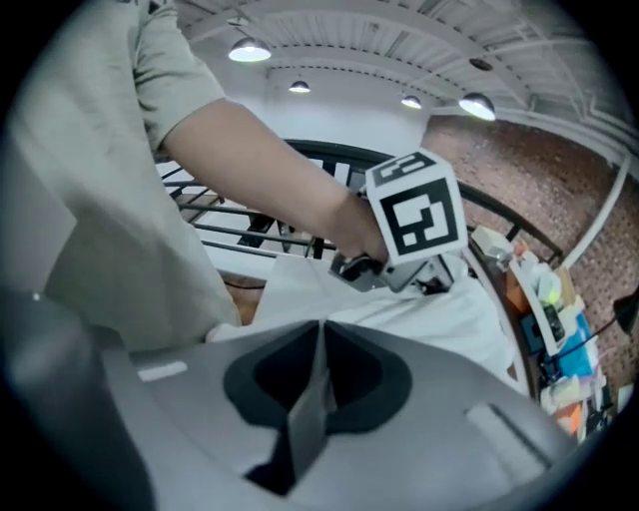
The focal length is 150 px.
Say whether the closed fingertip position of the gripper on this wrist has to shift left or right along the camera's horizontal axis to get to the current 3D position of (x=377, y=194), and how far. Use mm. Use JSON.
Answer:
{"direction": "right", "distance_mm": 48}

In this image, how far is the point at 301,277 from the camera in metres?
0.35

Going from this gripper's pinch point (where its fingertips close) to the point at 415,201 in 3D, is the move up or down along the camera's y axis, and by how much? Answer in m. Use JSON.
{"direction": "up", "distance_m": 0.087}

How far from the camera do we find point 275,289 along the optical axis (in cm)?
31.5

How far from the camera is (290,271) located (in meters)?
0.36

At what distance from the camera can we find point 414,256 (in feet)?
0.36

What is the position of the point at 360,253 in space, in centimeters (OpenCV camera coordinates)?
(4.3, 0.4, 15.8)

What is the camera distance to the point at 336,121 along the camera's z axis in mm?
4115

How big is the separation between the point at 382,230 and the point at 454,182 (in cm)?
6.3

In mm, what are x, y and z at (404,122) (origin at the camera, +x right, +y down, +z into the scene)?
(2880, -4361, 3855)

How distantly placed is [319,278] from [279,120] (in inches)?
237.49

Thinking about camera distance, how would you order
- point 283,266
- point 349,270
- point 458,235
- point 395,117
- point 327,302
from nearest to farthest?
1. point 458,235
2. point 349,270
3. point 327,302
4. point 283,266
5. point 395,117

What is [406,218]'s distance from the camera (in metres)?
0.10

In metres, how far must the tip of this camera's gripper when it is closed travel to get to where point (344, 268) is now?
0.08

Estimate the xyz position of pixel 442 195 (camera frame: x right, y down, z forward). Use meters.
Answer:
(0.085, -0.037, 0.085)

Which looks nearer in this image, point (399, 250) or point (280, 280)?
point (399, 250)

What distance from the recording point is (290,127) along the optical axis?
14.136 ft

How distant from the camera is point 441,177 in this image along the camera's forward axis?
0.264 feet

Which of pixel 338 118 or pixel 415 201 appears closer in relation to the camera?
pixel 415 201

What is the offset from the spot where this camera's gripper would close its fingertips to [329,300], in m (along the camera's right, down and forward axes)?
(0.025, 0.056, 0.197)

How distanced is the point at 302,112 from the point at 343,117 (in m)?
1.40

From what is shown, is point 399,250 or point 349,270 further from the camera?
point 349,270

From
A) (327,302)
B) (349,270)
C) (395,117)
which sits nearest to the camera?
(349,270)

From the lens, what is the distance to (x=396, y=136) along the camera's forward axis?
424.4 centimetres

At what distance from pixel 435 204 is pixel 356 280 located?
0.12 m
